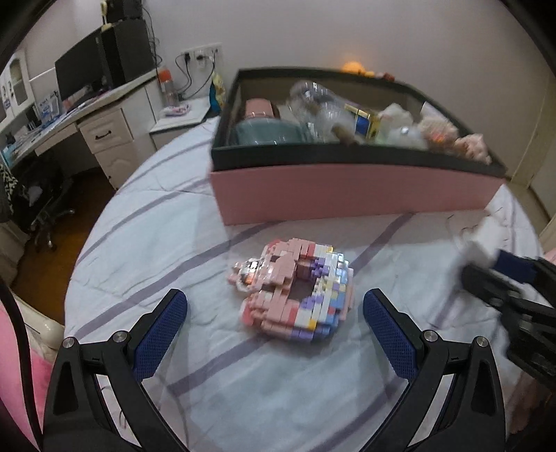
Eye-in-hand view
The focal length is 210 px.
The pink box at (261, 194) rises 40 mm from the tabletop.
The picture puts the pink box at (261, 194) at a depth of 122 mm.
